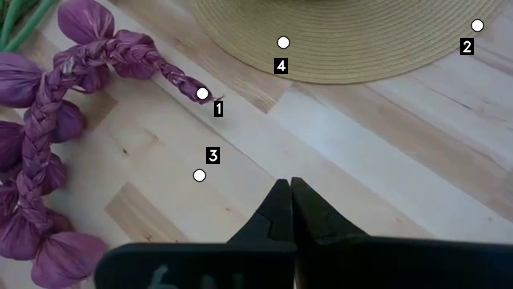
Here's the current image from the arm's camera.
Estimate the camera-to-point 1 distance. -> ~22.4 centimeters
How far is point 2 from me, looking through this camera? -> ~24.5 centimeters
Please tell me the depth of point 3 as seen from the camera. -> ~25.5 centimeters
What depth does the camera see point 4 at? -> ~27.5 centimeters
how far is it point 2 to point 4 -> ~18.4 centimeters
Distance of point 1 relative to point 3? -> ~8.1 centimeters
